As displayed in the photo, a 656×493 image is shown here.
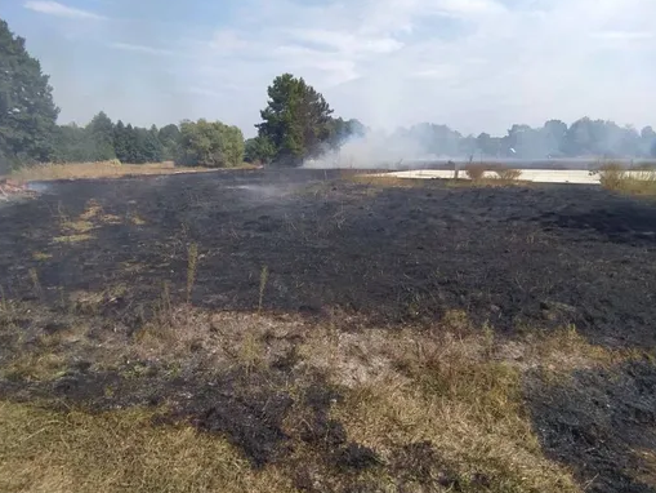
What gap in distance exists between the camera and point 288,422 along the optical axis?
3085 mm

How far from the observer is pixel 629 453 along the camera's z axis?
2.86 metres

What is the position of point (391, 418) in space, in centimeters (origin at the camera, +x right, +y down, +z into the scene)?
(50, 138, 315)

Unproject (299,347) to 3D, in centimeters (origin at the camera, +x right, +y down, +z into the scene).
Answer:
(-32, 112, 428)

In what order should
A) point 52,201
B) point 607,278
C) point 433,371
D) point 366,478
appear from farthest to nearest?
point 52,201
point 607,278
point 433,371
point 366,478

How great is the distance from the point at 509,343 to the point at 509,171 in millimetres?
25042

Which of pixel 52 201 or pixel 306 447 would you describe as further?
pixel 52 201

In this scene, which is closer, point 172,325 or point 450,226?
point 172,325

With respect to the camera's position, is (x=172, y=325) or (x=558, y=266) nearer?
(x=172, y=325)

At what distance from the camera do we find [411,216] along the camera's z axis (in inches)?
498

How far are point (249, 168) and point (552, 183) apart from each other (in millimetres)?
28781

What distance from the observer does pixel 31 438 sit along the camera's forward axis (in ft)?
9.25

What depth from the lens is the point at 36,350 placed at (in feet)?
13.6

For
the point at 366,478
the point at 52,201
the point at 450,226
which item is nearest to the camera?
the point at 366,478

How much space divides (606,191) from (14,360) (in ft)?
75.5

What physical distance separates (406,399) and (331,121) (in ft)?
167

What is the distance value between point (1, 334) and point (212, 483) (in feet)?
12.5

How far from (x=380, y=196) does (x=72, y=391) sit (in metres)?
15.5

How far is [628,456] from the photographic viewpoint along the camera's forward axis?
9.31 feet

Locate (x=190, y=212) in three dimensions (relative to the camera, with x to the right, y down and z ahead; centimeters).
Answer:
(-496, -124, 1355)

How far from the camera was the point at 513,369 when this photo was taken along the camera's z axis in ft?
12.8

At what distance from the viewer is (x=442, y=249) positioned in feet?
27.7

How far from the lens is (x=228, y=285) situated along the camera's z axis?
620cm
